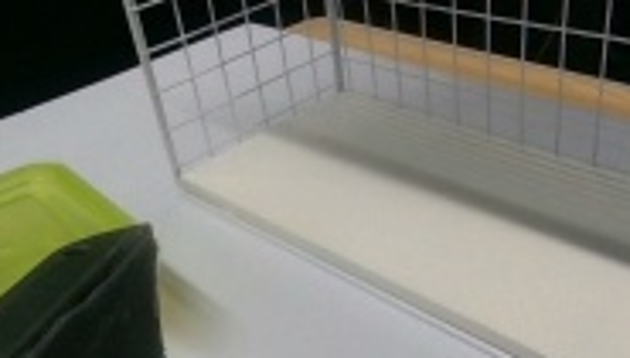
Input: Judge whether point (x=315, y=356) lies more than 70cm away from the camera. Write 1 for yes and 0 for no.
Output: 0
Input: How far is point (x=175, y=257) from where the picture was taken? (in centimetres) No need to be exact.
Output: Looks like 43cm.
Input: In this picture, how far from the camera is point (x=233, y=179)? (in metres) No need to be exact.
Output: Around 0.48m.
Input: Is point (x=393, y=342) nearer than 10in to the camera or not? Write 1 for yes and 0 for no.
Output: 0
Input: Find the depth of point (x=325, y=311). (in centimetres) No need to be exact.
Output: Maybe 37cm.
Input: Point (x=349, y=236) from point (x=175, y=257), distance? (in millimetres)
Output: About 105mm.
